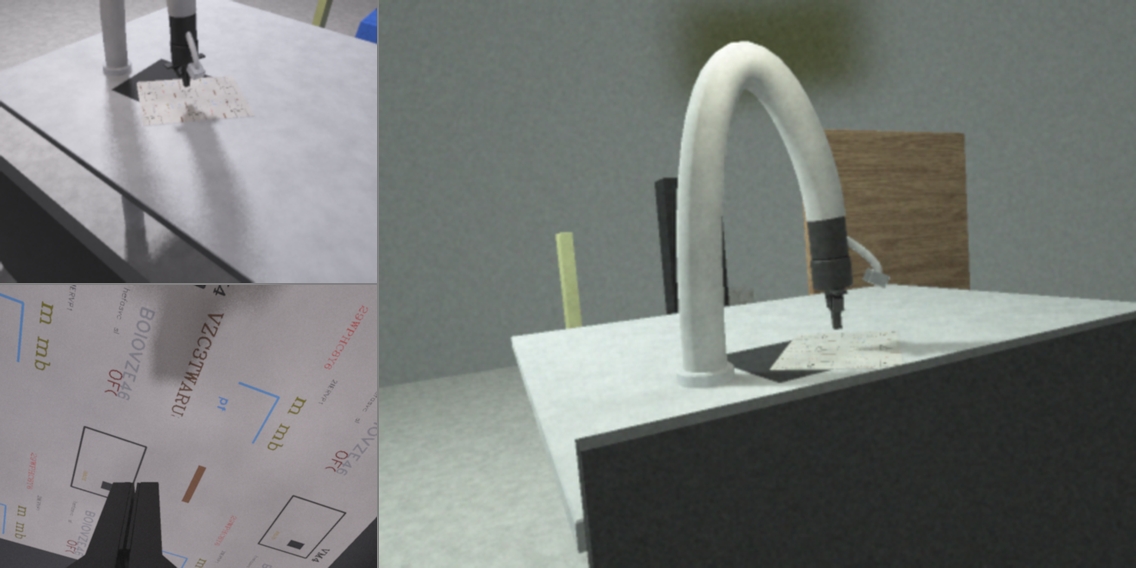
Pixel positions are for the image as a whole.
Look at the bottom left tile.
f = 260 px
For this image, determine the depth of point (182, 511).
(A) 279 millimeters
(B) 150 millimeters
B
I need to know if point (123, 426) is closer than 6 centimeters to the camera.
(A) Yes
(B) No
B
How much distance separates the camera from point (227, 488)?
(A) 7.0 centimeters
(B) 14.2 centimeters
B
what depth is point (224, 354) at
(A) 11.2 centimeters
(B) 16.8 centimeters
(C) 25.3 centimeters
A
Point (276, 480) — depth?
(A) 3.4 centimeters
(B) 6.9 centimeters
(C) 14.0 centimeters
C
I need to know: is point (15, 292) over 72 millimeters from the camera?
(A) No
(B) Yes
B
